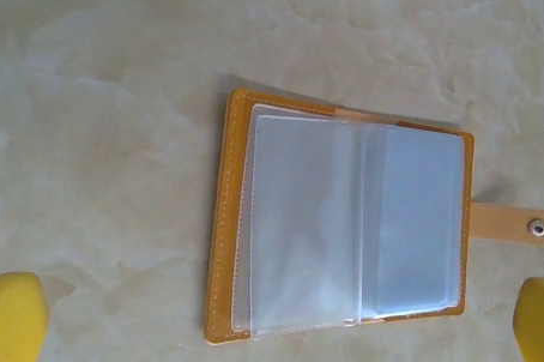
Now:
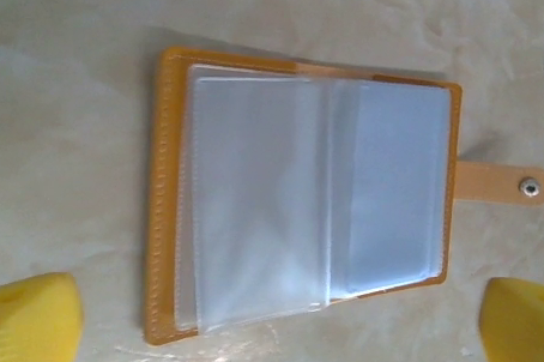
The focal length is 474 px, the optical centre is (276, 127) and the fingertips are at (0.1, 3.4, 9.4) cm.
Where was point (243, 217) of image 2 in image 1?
[289, 237]
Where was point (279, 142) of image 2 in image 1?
[321, 173]
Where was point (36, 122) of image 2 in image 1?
[131, 144]
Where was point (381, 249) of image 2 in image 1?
[405, 276]
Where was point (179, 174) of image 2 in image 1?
[240, 194]
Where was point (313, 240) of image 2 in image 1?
[347, 262]
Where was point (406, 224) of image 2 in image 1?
[427, 255]
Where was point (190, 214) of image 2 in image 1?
[247, 229]
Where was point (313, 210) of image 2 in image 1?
[347, 235]
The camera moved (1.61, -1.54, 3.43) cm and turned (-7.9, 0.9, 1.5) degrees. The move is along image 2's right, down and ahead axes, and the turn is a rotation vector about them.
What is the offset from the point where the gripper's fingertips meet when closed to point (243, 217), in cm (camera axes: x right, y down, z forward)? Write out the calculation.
In image 1: (289, 237)
Lens distortion: small
Corrected for the turn = (289, 237) rotated by (7.9, -0.9, -1.5) degrees = (283, 170)
Disparity in y = 170 − 217 = -47 px
Pixels from centre = 170 − 127 = 43 px
Depth = (focal length × move down − pixels from centre × move ahead) / disparity = (474 × (-1.54) − 43 × 3.43) / (-47) = (-729.96 − 147.49) / (-47) = -877.45 / (-47) = 18.7 cm
Right of the camera = (x − centre x) × depth / focal length = (243 − 276) × 18.7 / 474 = -1.3 cm
Down from the camera = (y − centre y) × depth / focal length = (217 − 127) × 18.7 / 474 = 3.6 cm
Offset = (right, down, depth) − fingertips = (-1.3, 3.6, 18.7) − (0.1, 3.4, 9.4) = (-1.4, 0.2, 9.3) cm
Between the fingers? no
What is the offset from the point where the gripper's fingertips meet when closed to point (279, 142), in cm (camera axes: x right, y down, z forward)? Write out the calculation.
In image 1: (321, 173)
Lens distortion: small
Corrected for the turn = (321, 173) rotated by (7.9, -0.9, -1.5) degrees = (314, 106)
Disparity in y = 106 − 142 = -36 px
Pixels from centre = 106 − 127 = -21 px
Depth = (focal length × move down − pixels from centre × move ahead) / disparity = (474 × (-1.54) − (-21) × 3.43) / (-36) = (-729.96 − (-72.03)) / (-36) = -657.93 / (-36) = 18.3 cm
Right of the camera = (x − centre x) × depth / focal length = (279 − 276) × 18.3 / 474 = 0.1 cm
Down from the camera = (y − centre y) × depth / focal length = (142 − 127) × 18.3 / 474 = 0.6 cm
Offset = (right, down, depth) − fingertips = (0.1, 0.6, 18.3) − (0.1, 3.4, 9.4) = (0.0, -2.8, 8.9) cm
Between the fingers? no
